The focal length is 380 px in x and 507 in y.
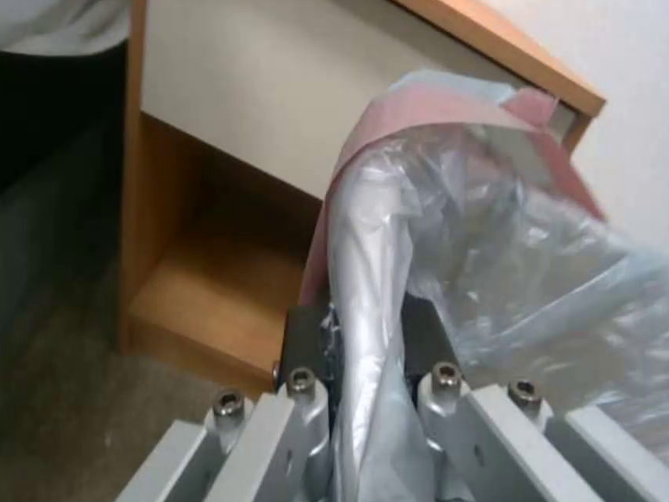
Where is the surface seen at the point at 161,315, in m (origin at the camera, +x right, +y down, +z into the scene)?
(-0.226, 0.064, 0.486)

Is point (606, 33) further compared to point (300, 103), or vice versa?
point (606, 33)

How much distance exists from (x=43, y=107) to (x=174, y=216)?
195mm

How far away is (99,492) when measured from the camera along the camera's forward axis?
1.303 ft

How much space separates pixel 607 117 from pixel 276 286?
0.599 m

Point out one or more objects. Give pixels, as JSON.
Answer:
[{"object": "bag", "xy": [450, 215]}]

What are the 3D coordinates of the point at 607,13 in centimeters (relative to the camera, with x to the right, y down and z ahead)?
(41.1, -26.7, 58.1)

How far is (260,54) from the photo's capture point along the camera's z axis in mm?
333

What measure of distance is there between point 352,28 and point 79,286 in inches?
18.36

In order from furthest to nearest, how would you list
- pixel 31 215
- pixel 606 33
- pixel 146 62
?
pixel 606 33 → pixel 31 215 → pixel 146 62

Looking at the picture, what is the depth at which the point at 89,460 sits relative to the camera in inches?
16.12

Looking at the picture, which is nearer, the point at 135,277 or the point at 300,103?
the point at 300,103

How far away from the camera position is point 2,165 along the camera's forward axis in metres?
0.335

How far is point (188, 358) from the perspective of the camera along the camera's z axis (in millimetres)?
507

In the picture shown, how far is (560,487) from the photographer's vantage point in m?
0.063

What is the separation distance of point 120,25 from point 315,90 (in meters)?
0.202

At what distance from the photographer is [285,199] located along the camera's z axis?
71.5cm

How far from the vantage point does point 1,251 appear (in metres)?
0.393
